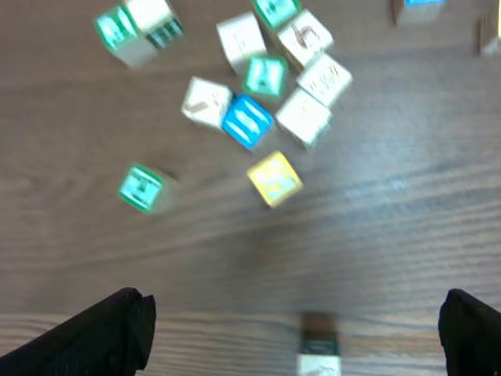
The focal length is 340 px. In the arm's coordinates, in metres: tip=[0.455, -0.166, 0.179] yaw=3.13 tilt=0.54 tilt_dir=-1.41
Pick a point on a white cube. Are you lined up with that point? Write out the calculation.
White cube: pixel (239, 32)
Spot straight below the gripper: (305, 247)
Error right in the image ~ -0.050 m
Error up in the image ~ 0.164 m
Image right, in the arm's axes = (cos(yaw), sin(yaw)) = (cos(3.13), sin(3.13)) = (-1.000, 0.012)
Image up, in the arm's axes = (-sin(yaw), cos(yaw)) = (-0.012, -1.000)
Move = error right * image right + error up * image up = -0.050 * (-1.000, 0.012) + 0.164 * (-0.012, -1.000) = (0.048, -0.165) m
Goal = tip + move = (0.455, -0.166) + (0.048, -0.165) = (0.503, -0.331) m
Length of the move = sqrt(0.048**2 + (-0.165)**2) = 0.172 m
Lined up (within 0.02 m)? 0.172 >= 0.02, so no
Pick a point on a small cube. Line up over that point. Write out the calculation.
Small cube: pixel (305, 116)
Spot straight below the gripper: (305, 247)
Error right in the image ~ 0.001 m
Error up in the image ~ 0.098 m
Image right, in the arm's axes = (cos(yaw), sin(yaw)) = (cos(3.13), sin(3.13)) = (-1.000, 0.012)
Image up, in the arm's axes = (-sin(yaw), cos(yaw)) = (-0.012, -1.000)
Move = error right * image right + error up * image up = 0.001 * (-1.000, 0.012) + 0.098 * (-0.012, -1.000) = (-0.002, -0.098) m
Goal = tip + move = (0.455, -0.166) + (-0.002, -0.098) = (0.453, -0.264) m
Length of the move = sqrt((-0.002)**2 + (-0.098)**2) = 0.098 m
Lined up to begin with (within 0.02 m)? 0.098 >= 0.02, so no
